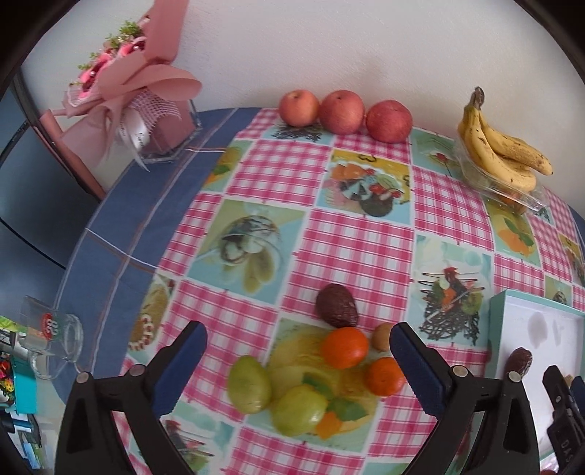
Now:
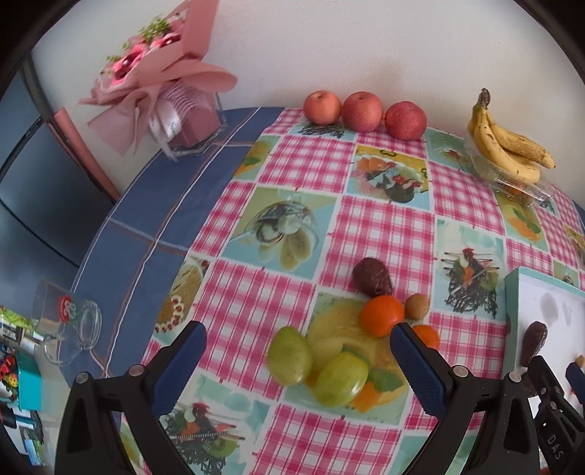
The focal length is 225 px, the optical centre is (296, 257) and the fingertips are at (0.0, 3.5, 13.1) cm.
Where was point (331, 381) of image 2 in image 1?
[286, 414]
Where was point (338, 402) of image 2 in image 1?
[296, 432]
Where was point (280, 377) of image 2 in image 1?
[238, 406]
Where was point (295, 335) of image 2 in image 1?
[254, 365]
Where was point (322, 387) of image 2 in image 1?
[279, 418]
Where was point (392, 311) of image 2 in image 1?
[356, 342]
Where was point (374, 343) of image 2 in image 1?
[337, 373]
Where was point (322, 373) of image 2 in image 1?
[278, 405]
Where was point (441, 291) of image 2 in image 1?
[415, 316]
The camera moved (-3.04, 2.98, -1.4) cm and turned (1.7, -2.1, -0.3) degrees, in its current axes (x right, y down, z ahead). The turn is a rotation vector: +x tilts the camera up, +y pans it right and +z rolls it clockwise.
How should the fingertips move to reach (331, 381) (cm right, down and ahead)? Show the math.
In image 1: (286, 414)
Lens distortion: too large to triangulate
Depth by eye ≈ 15.6 cm
Right of the camera ≈ 2.7 cm
Down from the camera ≈ 9.8 cm
Offset = (right, down, depth) - fingertips = (2.7, 9.8, 15.6) - (0.0, 3.5, 13.1) = (2.7, 6.3, 2.5) cm
Is that point where the fingertips would close? no
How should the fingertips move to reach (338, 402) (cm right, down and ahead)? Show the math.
In image 1: (296, 432)
Lens distortion: too large to triangulate
Depth by eye ≈ 15.1 cm
Right of the camera ≈ 3.3 cm
Down from the camera ≈ 11.6 cm
Offset = (right, down, depth) - fingertips = (3.3, 11.6, 15.1) - (0.0, 3.5, 13.1) = (3.3, 8.1, 2.0) cm
Is that point where the fingertips would close? no
